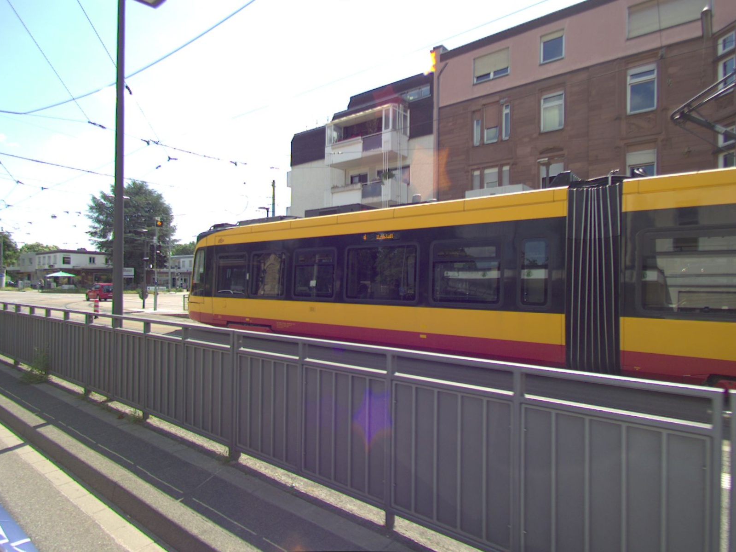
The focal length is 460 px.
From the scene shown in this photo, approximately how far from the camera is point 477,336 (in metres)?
8.71

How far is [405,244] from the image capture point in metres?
9.87

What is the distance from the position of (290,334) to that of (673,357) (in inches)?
323

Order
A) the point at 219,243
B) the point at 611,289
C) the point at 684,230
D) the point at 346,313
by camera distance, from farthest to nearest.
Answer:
the point at 219,243 > the point at 346,313 > the point at 611,289 > the point at 684,230

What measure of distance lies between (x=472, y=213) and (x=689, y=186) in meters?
3.32

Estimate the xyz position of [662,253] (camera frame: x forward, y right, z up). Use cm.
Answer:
(701, 434, 33)

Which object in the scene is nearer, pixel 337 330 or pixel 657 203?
pixel 657 203

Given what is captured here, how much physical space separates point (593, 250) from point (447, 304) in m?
2.71

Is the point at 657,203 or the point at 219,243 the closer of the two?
the point at 657,203

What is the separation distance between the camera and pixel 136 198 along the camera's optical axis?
2917 inches

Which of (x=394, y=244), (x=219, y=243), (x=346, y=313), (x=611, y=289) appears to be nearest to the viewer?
(x=611, y=289)

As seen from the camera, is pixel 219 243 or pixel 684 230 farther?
pixel 219 243

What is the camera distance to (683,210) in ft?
22.4

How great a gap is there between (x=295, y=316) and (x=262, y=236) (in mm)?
2527

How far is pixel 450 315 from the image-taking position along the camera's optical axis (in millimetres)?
9038

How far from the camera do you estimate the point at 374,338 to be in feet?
33.4

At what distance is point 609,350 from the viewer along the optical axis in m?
7.47

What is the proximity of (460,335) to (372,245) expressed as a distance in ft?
9.10

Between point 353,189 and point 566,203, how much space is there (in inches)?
816

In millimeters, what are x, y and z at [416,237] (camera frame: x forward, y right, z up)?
(9608, 1011, 776)

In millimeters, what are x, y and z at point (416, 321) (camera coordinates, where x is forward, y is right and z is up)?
(9489, 973, -909)

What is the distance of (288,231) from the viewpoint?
12.0 metres

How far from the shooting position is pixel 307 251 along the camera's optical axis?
11.5 metres
